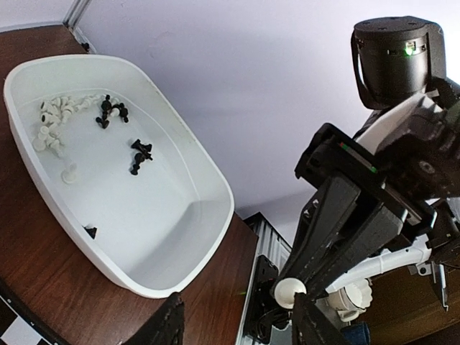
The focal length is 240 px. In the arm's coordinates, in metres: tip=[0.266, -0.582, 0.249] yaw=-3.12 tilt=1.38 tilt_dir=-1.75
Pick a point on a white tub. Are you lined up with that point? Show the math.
White tub: pixel (162, 219)
Spot straight below the gripper: (90, 335)
Gap right in the image ≈ 0.050 m
Gap up in the image ≈ 0.207 m
Image right, in the arm's axes = (cos(yaw), sin(yaw)) = (cos(-3.12), sin(-3.12)) = (-1.000, -0.022)
Image up, in the arm's axes = (-sin(yaw), cos(yaw)) = (0.022, -1.000)
Move = gap right * image right + gap up * image up = 0.050 * (-1.000, -0.022) + 0.207 * (0.022, -1.000) = (-0.045, -0.208) m
New position = tip + move = (0.266, -0.582) + (-0.045, -0.208) = (0.221, -0.790) m
Distance to move = sqrt((-0.045)^2 + (-0.208)^2) = 0.213 m
Lined up (within 0.02 m)? 0.213 >= 0.02, so no
